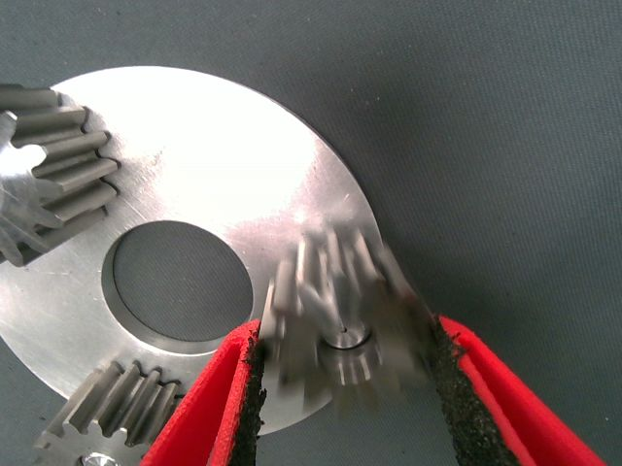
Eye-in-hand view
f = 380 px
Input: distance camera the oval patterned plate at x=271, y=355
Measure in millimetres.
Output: I don't see an oval patterned plate.
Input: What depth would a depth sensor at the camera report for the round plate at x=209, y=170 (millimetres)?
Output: Approximately 108 millimetres.
